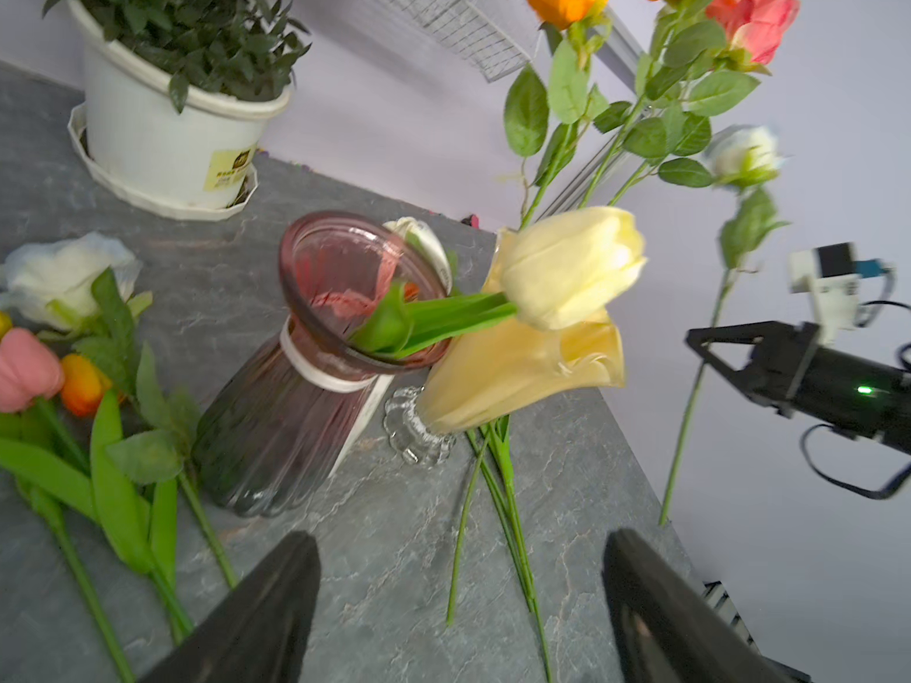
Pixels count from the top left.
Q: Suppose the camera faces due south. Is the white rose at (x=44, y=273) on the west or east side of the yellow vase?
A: east
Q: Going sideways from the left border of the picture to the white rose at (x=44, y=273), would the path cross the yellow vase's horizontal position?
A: no
